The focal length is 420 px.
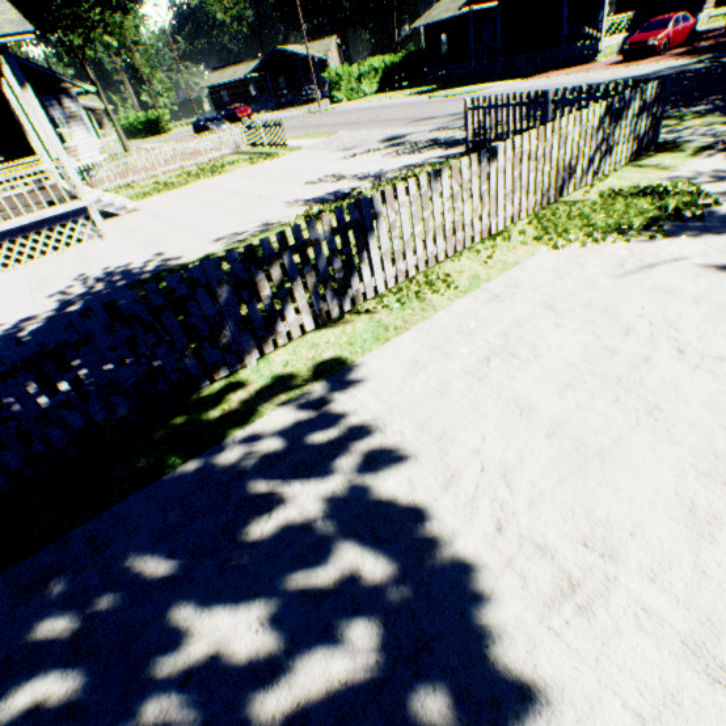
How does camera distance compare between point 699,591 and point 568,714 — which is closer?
point 568,714

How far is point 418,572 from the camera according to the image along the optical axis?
255cm

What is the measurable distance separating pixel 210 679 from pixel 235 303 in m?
3.32

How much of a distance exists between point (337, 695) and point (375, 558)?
752 millimetres

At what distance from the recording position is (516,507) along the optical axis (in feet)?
9.12

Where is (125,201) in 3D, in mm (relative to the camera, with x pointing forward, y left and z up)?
(14794, 8218, 5576)

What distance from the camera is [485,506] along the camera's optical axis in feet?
9.30

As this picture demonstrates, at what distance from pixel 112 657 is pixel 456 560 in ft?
7.13

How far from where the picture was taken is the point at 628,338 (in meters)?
4.01

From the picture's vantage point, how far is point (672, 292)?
449 centimetres

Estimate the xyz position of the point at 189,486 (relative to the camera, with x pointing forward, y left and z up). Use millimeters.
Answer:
(3536, 1468, -1052)

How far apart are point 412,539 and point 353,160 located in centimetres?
1469

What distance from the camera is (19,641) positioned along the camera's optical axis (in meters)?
2.70

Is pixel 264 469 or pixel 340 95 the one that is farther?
pixel 340 95

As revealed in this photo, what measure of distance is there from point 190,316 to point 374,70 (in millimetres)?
47213

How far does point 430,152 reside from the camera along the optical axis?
13.4 m

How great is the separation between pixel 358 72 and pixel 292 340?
4498 centimetres

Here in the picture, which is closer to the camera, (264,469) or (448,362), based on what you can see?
(264,469)

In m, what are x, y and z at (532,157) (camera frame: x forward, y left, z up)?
(6.60, -2.64, 3.18)

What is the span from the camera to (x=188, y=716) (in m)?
2.17

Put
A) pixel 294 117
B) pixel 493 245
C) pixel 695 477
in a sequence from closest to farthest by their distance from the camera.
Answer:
1. pixel 695 477
2. pixel 493 245
3. pixel 294 117

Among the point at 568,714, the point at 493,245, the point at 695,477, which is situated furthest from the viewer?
the point at 493,245

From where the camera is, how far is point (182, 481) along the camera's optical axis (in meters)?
3.60
